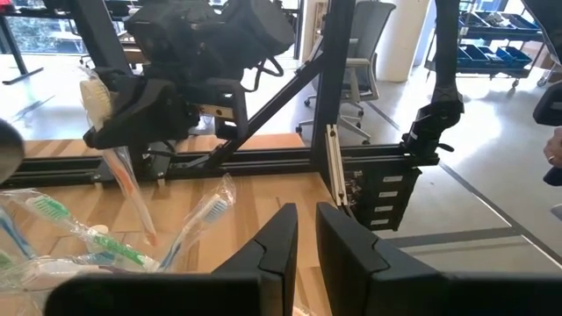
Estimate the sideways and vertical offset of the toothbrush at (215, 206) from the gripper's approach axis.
left by 0.070 meters, down by 0.069 meters
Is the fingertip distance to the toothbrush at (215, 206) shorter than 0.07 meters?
nope
